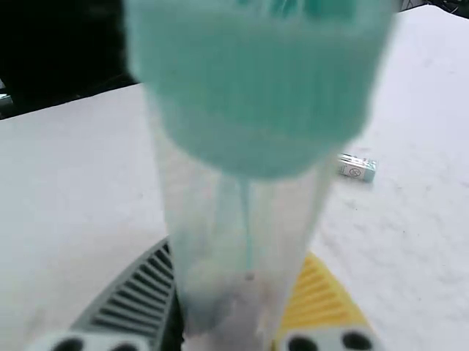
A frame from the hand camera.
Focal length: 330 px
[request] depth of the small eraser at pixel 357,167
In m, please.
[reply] 0.306 m, roughly.
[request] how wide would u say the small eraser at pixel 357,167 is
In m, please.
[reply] Approximately 0.020 m.
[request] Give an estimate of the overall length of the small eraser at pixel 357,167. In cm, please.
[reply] Around 3.3 cm, longest side.
